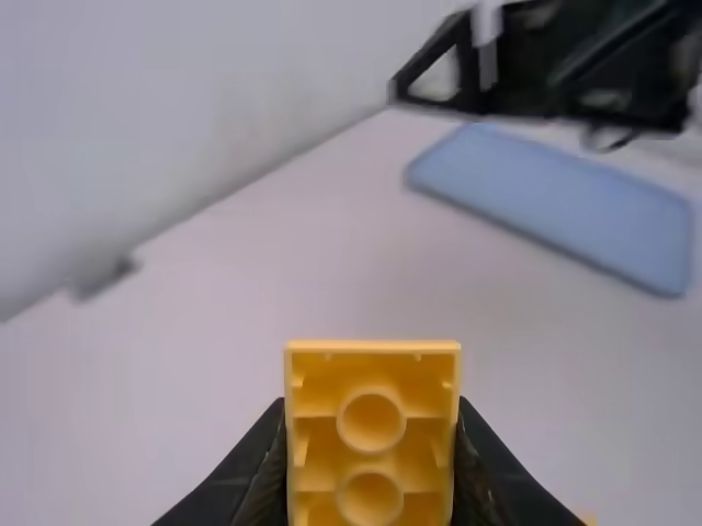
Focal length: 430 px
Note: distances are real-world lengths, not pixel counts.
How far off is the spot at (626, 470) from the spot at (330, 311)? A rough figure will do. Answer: Around 28 centimeters.
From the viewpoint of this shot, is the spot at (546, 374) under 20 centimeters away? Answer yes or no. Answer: No.
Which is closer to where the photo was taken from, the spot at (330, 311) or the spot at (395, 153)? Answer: The spot at (330, 311).
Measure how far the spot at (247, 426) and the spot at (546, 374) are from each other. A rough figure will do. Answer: Around 27 centimeters.
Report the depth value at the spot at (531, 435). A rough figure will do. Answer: Around 34 centimeters.
